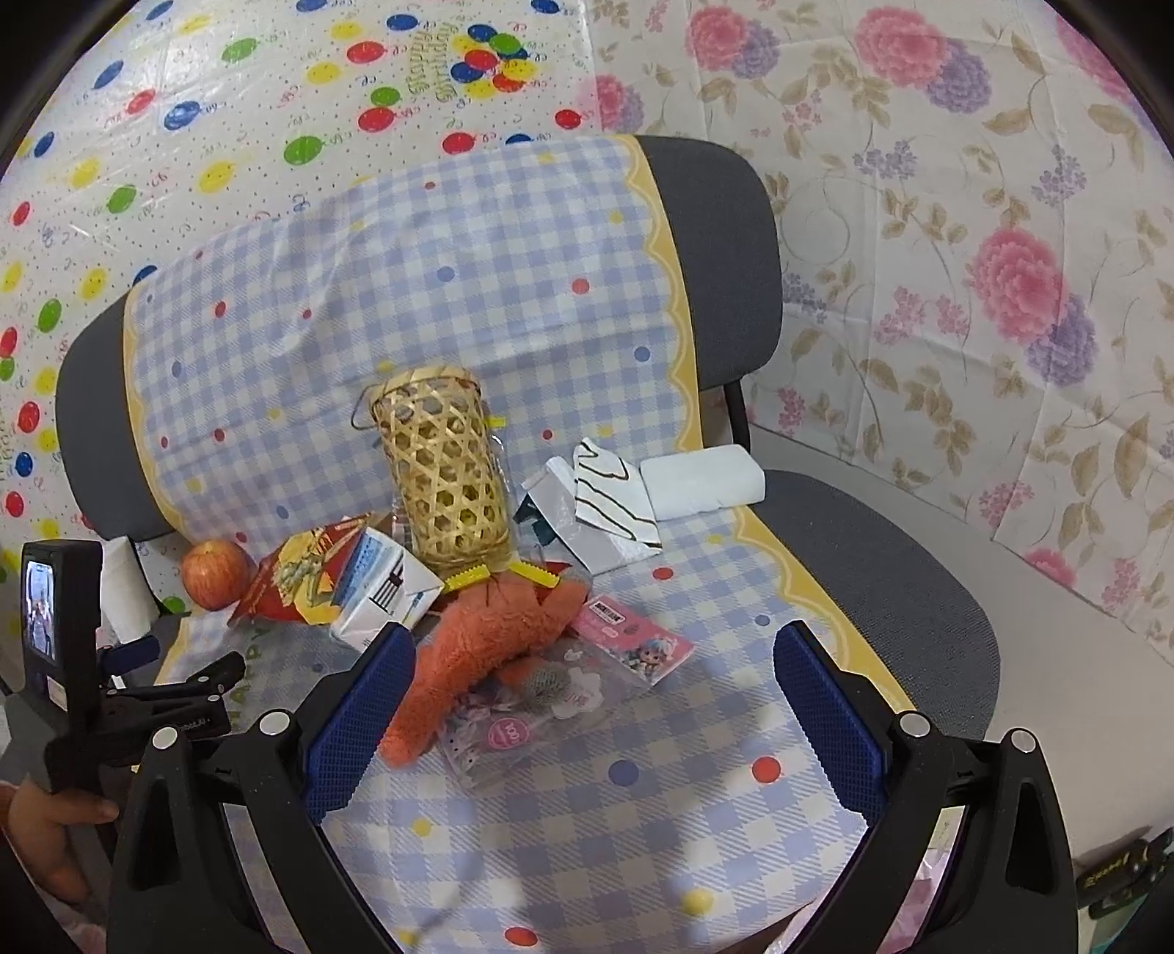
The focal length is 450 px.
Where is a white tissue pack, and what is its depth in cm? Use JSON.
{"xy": [701, 481], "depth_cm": 38.7}
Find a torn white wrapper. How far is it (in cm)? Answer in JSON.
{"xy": [593, 506], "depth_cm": 35.1}
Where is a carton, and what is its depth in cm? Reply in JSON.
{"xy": [382, 586], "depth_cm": 22.8}
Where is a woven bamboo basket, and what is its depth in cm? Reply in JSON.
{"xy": [445, 469], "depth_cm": 29.6}
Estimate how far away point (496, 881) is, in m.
0.15
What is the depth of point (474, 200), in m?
0.33
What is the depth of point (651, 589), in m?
0.32
